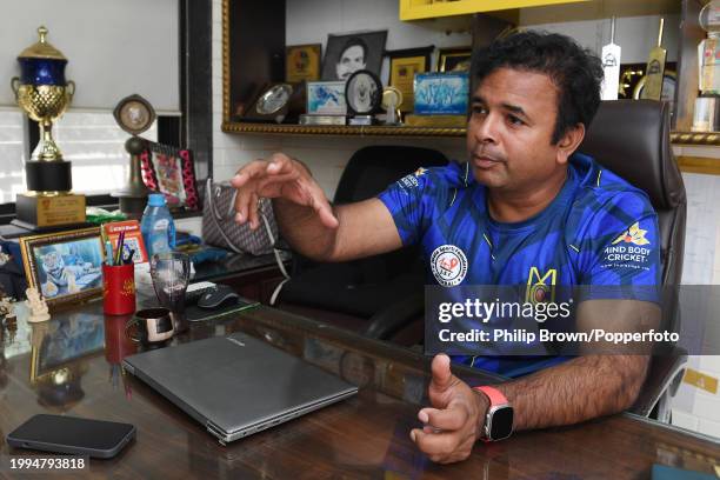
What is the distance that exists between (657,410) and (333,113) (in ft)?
6.24

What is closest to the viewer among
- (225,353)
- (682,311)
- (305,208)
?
(225,353)

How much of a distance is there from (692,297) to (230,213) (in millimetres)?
2028

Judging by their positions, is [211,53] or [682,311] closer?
[682,311]

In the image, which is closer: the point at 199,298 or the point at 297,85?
the point at 199,298

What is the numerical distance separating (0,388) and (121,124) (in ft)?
6.70

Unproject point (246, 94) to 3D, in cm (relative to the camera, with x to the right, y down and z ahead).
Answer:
(-61, -78, 334)

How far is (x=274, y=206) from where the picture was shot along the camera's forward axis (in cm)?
150

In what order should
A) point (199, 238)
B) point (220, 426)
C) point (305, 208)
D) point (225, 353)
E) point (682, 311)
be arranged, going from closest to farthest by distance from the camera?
point (220, 426) → point (225, 353) → point (305, 208) → point (682, 311) → point (199, 238)

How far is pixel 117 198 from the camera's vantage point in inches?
122

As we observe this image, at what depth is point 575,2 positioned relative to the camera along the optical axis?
7.24 feet

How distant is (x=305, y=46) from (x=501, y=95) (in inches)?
83.1

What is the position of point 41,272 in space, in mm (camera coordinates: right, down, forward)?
(-768, 78, 1509)

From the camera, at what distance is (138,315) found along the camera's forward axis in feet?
4.27

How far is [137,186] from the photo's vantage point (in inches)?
114

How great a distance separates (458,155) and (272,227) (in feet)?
3.08

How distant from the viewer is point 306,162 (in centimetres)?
347

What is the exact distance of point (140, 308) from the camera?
154 centimetres

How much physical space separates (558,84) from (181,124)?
238 centimetres

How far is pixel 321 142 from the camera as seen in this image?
3.37 metres

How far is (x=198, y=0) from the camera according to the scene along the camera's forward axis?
10.5ft

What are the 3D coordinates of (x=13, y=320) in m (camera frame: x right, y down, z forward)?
(-0.77, 0.18, 1.39)

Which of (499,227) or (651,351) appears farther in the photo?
(499,227)
